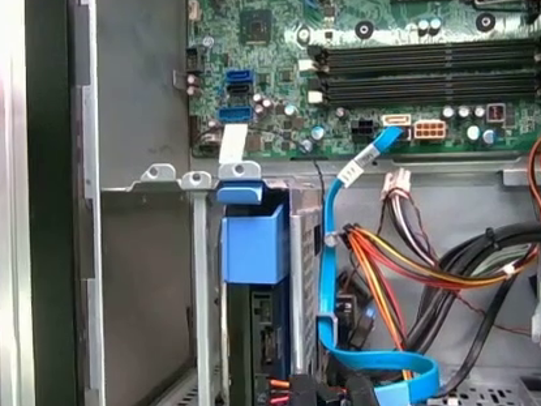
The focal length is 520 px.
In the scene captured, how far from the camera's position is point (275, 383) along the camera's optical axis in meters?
0.202

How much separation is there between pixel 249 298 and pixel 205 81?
192 millimetres

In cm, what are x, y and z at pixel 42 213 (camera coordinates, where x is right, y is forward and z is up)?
(-8.9, 20.6, -0.4)

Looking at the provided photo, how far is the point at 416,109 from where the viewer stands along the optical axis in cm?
32.3

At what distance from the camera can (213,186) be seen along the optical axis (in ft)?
0.684

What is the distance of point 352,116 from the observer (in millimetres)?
332

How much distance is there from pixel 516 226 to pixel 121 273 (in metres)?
0.209

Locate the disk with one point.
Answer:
[254,329]

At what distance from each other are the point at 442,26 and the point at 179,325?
25.6 centimetres

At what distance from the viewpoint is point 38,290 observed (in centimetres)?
20.7

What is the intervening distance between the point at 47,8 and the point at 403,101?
207 millimetres

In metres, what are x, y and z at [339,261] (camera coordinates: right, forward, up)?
(0.046, 0.340, -0.039)

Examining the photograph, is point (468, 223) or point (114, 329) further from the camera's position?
point (468, 223)

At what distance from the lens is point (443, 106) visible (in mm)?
319

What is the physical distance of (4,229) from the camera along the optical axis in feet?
1.359

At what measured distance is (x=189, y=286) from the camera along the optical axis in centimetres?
36.8

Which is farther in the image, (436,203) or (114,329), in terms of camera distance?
(436,203)

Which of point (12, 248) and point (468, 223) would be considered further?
point (12, 248)
